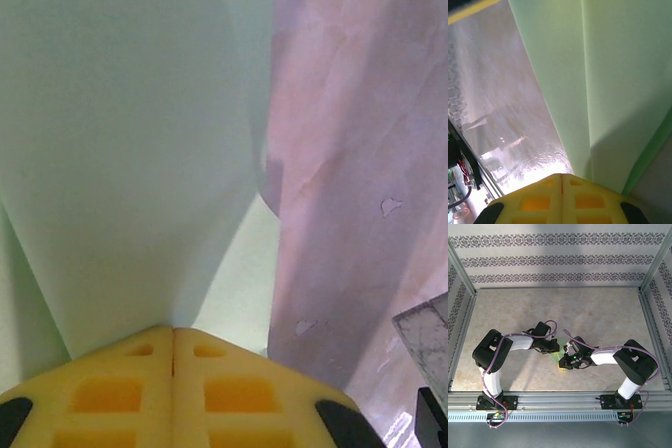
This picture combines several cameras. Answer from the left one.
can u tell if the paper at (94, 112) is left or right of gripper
Left.

